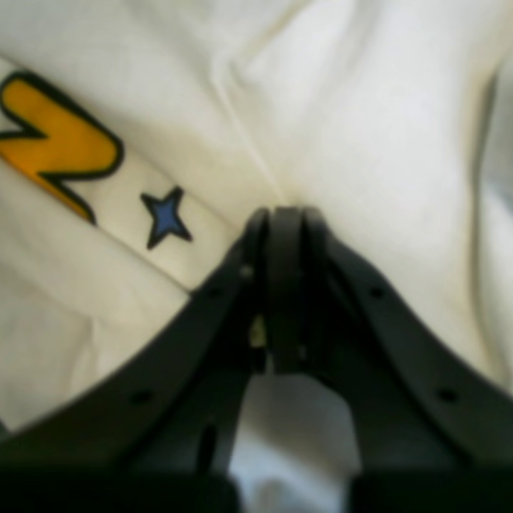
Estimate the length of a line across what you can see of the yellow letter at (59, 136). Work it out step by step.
Physical size ≈ 3.5 cm
Opposite edges: (30, 177), (79, 108)
Apparent size = √((79 − 30)² + (177 − 108)²) = 85 px
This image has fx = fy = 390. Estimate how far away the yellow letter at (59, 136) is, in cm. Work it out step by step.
Depth = focal length × physical size ÷ apparent size = 390 × 3.5 ÷ 85 = 16.1 cm
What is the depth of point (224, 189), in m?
0.14
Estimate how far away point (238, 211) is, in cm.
14.0
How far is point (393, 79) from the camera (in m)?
0.12
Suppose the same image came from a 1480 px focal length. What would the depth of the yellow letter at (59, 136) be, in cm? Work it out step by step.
Depth = focal length × physical size ÷ apparent size = 1480 × 3.5 ÷ 85 = 60.9 cm
